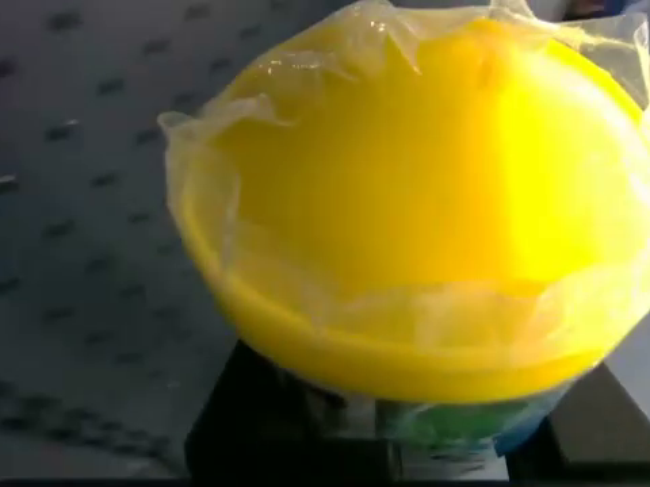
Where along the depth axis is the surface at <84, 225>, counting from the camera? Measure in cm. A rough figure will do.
19 cm.
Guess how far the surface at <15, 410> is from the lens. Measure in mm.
187 mm.
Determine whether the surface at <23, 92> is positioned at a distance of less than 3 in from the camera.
No.
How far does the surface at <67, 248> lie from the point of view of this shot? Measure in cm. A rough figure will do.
18 cm.
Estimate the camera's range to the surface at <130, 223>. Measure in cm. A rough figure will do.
21 cm.
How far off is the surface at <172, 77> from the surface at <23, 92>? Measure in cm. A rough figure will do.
6 cm.
